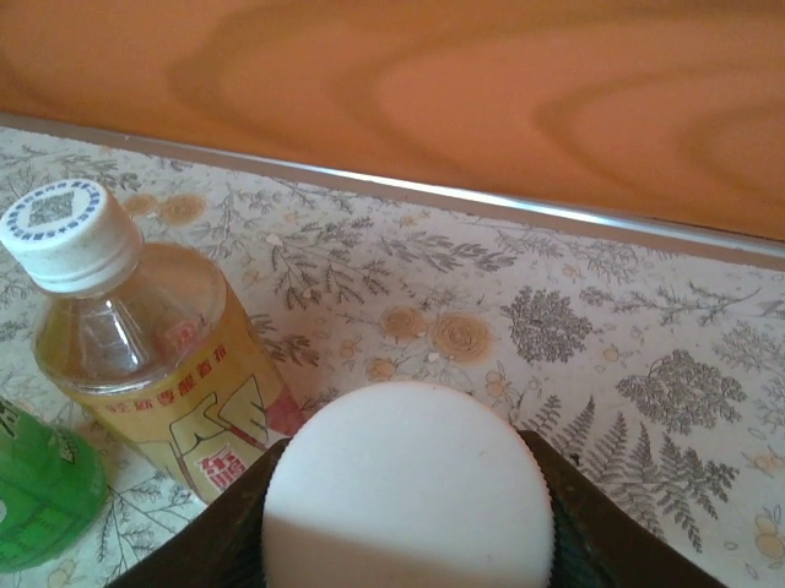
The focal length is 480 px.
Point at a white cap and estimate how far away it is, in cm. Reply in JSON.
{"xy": [69, 233], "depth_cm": 12.3}
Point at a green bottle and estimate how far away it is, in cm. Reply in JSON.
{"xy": [53, 478], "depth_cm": 22.1}
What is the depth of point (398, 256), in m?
0.365
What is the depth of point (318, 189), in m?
0.415
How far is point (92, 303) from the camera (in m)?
0.138
